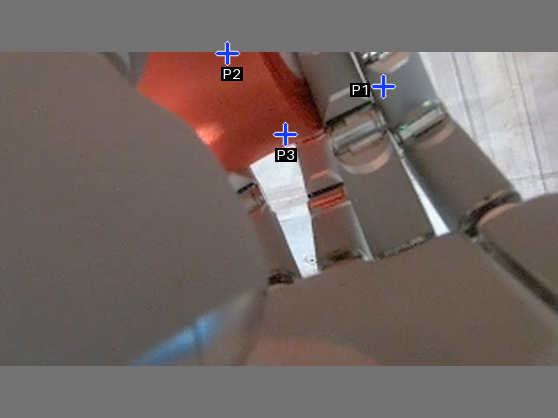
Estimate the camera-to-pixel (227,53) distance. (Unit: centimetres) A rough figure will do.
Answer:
That's 10 cm.
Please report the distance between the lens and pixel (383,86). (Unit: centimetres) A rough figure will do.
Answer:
It's roughly 11 cm from the lens.
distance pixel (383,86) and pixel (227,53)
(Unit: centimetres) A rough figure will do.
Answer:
Around 4 cm.
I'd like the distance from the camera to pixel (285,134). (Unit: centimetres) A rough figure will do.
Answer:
I'd say 12 cm.
